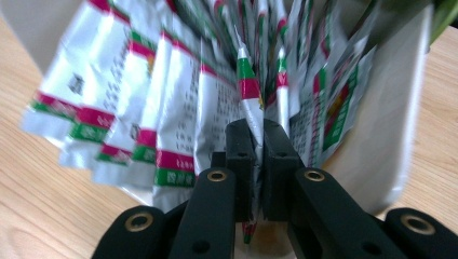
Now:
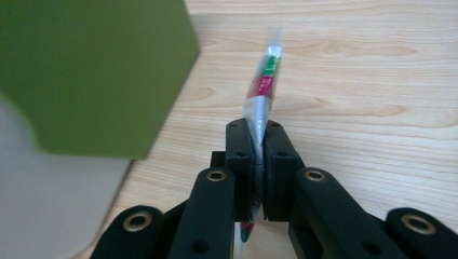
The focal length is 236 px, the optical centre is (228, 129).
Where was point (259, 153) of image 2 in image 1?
moved
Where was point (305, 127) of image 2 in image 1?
[442, 178]
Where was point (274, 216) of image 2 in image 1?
on the gripper
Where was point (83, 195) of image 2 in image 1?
hidden
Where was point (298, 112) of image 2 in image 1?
[436, 163]
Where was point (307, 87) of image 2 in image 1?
[441, 145]
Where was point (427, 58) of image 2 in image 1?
out of view
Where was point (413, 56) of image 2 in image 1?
out of view
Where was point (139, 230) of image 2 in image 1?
on the gripper
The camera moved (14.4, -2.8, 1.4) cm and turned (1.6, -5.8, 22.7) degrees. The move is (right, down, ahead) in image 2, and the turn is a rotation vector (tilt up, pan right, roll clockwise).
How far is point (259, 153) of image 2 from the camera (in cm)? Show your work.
Same point in image 1: it moved, so can't triangulate
Depth ≈ 8.9 cm
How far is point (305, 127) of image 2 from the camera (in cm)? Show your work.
Same point in image 1: (442, 178)
Lens distortion: small
With the camera's turn undone = (442, 178) rotated by (-1.6, 5.8, -22.7) degrees = (494, 89)
Disparity in x = 494 - 305 = 189 px
Pixels from centre = 494 - 228 = 266 px
Depth = (focal length · move right - pixels from centre · move ahead) / disparity = (236 · 14.4 - 266 · 1.4) / 189 = (3398.4 - 372.4) / 189 = 3026 / 189 = 16.0 cm
